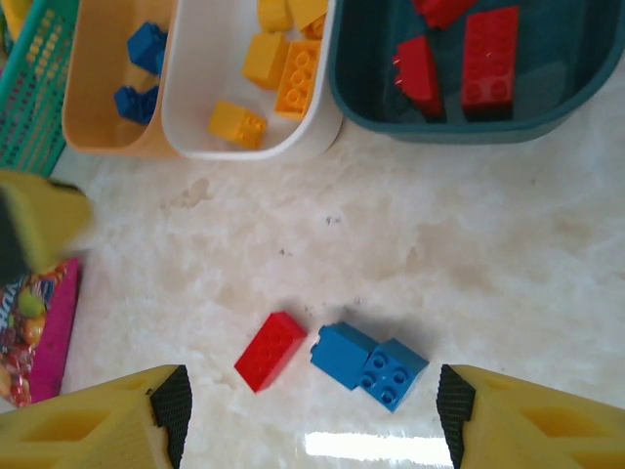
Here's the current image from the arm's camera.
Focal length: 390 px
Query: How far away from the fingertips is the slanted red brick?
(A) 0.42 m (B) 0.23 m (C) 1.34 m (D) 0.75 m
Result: B
